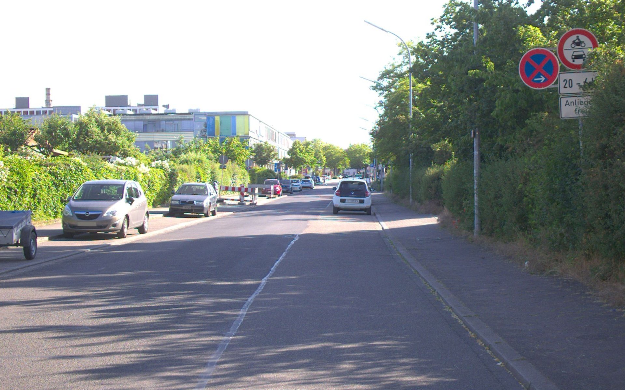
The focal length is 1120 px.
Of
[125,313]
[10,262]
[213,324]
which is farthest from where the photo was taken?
[10,262]

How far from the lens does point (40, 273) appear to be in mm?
17634

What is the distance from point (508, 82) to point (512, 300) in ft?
38.2

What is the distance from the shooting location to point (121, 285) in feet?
50.9

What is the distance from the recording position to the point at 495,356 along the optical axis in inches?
375

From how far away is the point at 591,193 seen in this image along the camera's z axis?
15.2 m

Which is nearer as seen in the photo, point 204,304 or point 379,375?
point 379,375

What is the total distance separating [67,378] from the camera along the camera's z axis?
836 centimetres

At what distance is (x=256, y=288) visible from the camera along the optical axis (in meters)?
14.9

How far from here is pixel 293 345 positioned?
9968 millimetres

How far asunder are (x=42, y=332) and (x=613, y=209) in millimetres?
6963

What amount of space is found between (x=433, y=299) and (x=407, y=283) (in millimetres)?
1792

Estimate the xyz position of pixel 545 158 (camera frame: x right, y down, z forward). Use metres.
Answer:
(4.17, -0.57, 19.77)

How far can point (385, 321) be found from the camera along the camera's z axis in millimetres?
11607

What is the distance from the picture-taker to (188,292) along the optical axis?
14357mm

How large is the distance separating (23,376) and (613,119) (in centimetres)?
878

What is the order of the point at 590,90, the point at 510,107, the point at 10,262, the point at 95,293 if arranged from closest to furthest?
the point at 95,293
the point at 590,90
the point at 10,262
the point at 510,107

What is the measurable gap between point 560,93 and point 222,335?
10.1 m

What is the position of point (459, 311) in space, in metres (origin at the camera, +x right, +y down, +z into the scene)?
(1.67, 1.34, 12.54)

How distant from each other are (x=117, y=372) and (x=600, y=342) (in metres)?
4.17

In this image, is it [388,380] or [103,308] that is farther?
[103,308]

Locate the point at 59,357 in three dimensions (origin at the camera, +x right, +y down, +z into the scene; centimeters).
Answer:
(-211, 139, 936)

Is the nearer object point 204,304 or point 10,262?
point 204,304
